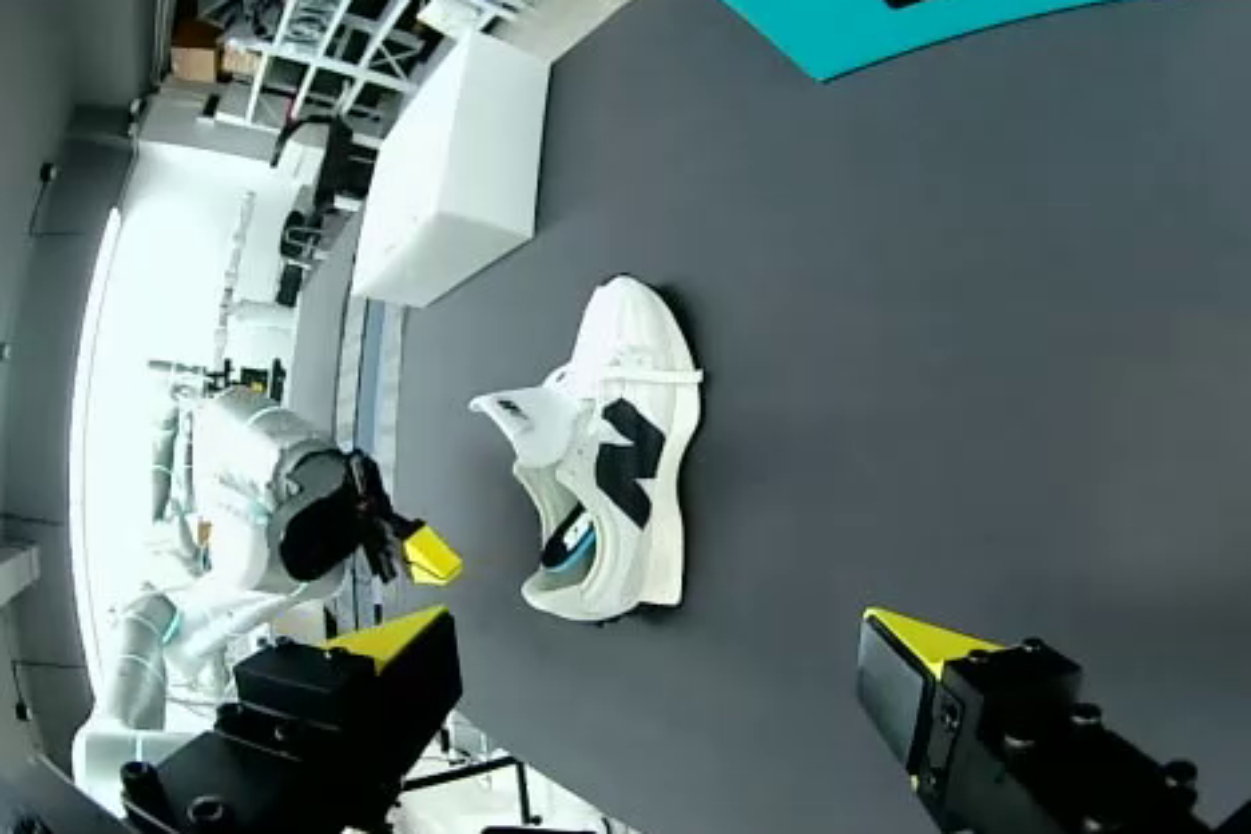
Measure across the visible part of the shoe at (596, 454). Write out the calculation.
True size ~ 15.0 cm
Endpoints: (515, 477), (696, 427)
Size in the image = sqrt((696 - 515)**2 + (477 - 427)**2) = 188 px
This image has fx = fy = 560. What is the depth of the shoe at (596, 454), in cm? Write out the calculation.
Distance from the camera = focal length * true size / size in the image = 560 * 15.0 / 188 = 44.7 cm
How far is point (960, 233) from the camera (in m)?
0.315
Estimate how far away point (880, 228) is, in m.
0.357
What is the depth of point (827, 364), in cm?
38.2
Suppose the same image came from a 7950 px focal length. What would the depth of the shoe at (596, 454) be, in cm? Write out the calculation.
Distance from the camera = focal length * true size / size in the image = 7950 * 15.0 / 188 = 634.3 cm
